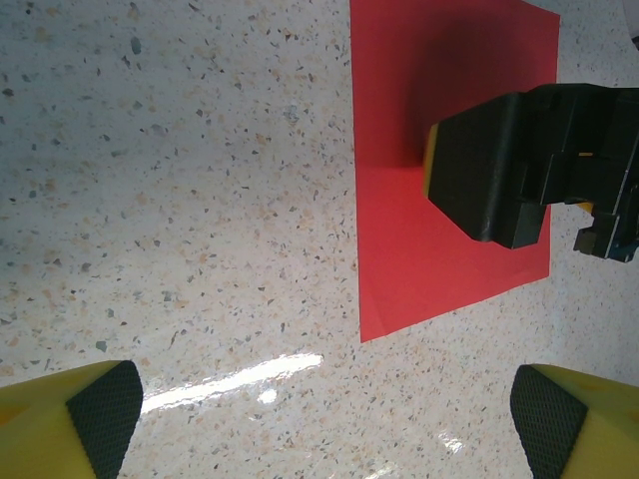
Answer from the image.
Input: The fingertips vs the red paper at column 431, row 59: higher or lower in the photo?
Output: Lower.
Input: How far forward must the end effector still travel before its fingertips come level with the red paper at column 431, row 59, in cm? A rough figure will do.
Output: 17 centimetres.
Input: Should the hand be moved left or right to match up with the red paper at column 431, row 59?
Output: Right.
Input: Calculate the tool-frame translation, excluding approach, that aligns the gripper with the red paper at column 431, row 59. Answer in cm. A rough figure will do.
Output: Right: 6 centimetres, up: 6 centimetres.
